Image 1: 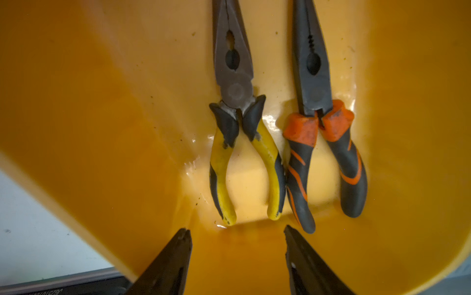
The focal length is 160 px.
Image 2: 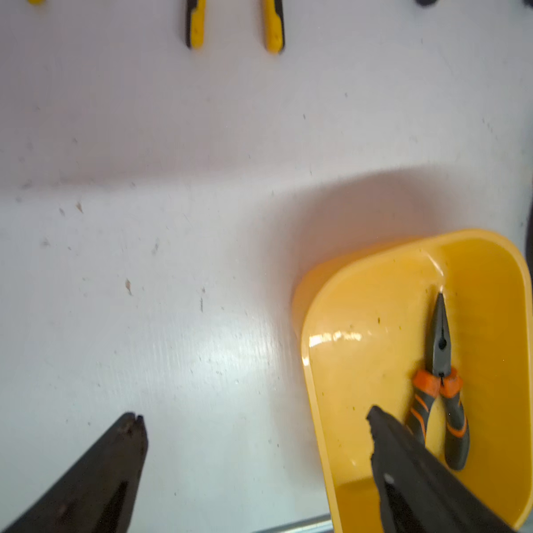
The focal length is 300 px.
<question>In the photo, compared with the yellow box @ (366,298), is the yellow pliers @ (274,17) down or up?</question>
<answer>Up.</answer>
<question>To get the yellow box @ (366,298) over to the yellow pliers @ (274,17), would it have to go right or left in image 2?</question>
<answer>Left.</answer>
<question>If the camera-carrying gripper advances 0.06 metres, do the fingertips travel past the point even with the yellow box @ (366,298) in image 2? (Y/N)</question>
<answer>N.</answer>
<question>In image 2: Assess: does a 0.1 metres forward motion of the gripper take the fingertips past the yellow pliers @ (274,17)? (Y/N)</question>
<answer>N.</answer>
